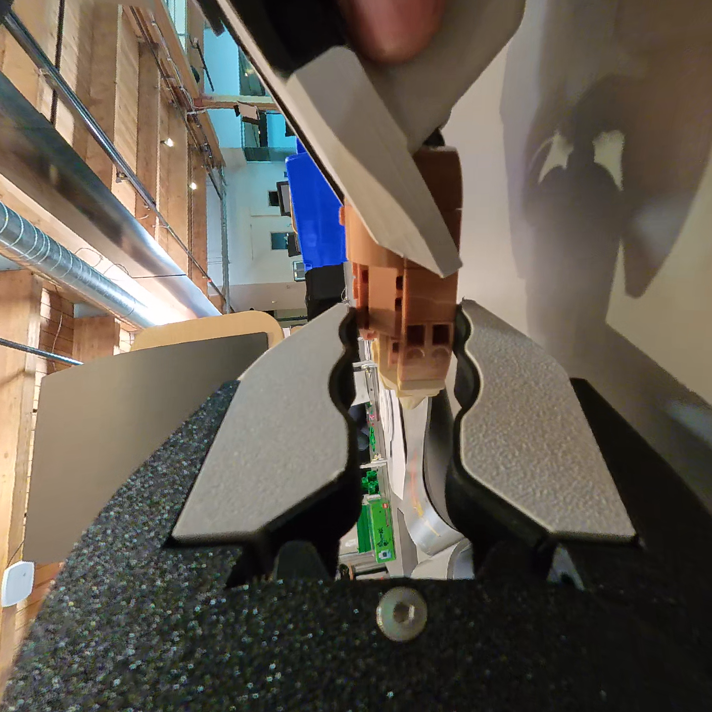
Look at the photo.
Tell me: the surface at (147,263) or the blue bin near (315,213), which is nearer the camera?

the blue bin near (315,213)

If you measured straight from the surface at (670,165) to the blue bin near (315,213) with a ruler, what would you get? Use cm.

36.3 centimeters

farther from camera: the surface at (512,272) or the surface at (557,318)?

the surface at (512,272)

